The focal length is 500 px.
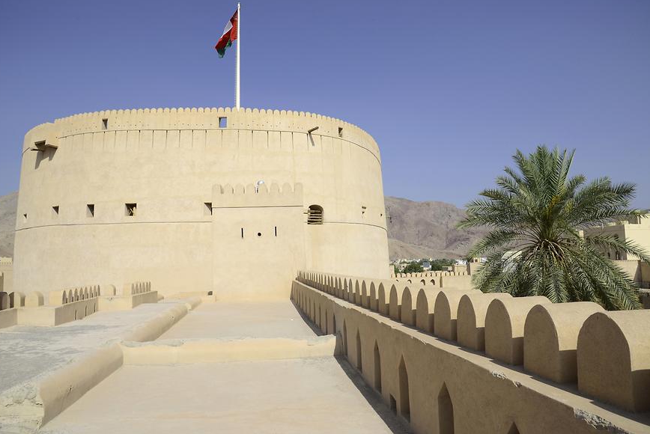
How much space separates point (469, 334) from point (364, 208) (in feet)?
59.7

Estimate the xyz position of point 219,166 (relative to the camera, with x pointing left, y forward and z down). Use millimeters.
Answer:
(3763, 17801, -1808)

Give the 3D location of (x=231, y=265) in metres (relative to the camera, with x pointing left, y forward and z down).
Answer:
(2.62, 14.01, 1.36)

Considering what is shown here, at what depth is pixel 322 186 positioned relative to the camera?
19031 millimetres

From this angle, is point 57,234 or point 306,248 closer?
point 306,248

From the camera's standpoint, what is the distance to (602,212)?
28.8ft

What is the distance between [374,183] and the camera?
22.2 metres

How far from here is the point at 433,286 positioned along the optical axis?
3.88 m

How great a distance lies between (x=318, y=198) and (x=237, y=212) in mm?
5246

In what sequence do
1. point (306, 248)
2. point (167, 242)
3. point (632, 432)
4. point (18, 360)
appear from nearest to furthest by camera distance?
point (632, 432) → point (18, 360) → point (306, 248) → point (167, 242)

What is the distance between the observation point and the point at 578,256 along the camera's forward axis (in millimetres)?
8791

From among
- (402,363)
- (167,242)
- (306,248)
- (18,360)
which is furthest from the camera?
(167,242)

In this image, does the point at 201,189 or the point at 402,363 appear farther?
the point at 201,189

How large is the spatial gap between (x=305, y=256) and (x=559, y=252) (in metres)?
7.05

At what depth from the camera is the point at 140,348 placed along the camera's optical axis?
227 inches

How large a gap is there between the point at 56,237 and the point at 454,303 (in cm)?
1850

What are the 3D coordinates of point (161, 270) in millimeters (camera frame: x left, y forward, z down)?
(5744, 17479, 1879)

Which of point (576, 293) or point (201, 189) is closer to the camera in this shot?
point (576, 293)

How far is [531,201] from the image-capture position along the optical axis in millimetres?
8908

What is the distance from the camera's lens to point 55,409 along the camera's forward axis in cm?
379

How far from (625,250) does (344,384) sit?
6.43 m

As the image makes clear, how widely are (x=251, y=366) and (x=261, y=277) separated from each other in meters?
8.58

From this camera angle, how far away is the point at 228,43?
65.9ft
